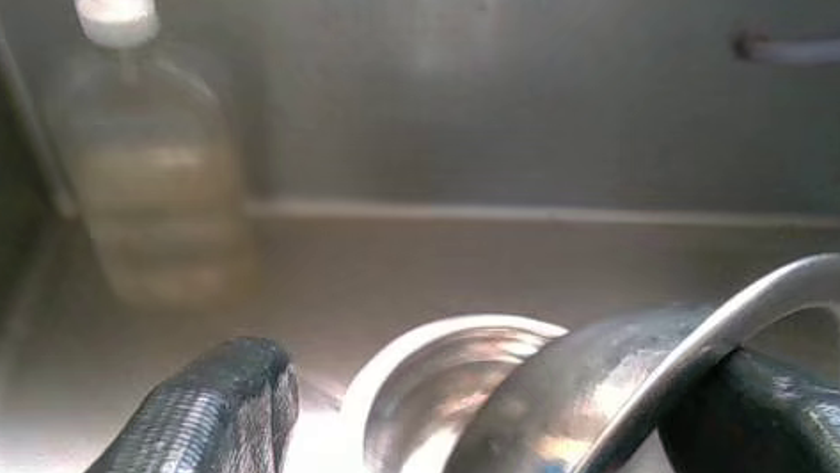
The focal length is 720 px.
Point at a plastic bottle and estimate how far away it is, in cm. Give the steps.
Pixel: (141, 132)
Opposite edges: (64, 165), (221, 108)
Size in the image = √((221 − 64)² + (165 − 108)²) = 167 px
Physical size ≈ 7.5 cm
Distance = focal length × physical size ÷ size in the image = 720 × 7.5 ÷ 167 = 32.3 cm
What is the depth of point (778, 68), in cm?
36.4
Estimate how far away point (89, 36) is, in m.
0.273
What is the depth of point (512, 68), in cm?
35.4
